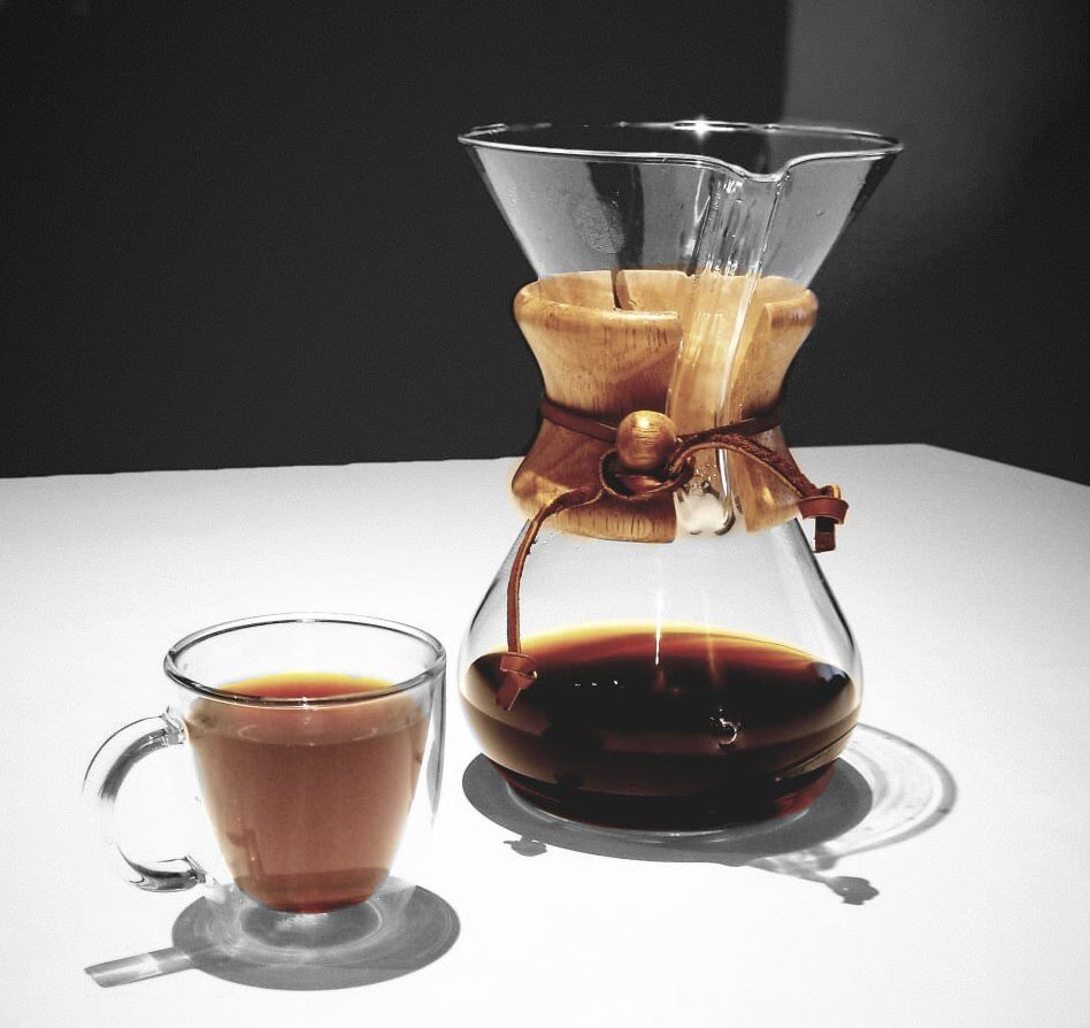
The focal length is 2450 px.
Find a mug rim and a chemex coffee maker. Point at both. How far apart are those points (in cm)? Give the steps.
Mug rim: at (304, 620), depth ≈ 75.1 cm
Chemex coffee maker: at (667, 476), depth ≈ 73.7 cm
Difference across the image ≈ 11.9 cm
Depth difference = 75.1 - 73.7 = 1.4 cm
Total distance = √(difference across the image² + depth difference²) = √(11.9² + 1.4²) = 12.0 cm
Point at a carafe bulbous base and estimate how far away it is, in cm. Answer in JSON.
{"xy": [666, 680], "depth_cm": 75.2}
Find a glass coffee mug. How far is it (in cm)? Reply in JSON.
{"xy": [294, 756], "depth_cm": 68.9}
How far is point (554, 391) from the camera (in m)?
0.768
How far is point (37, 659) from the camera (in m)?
0.943
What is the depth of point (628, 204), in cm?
74.1
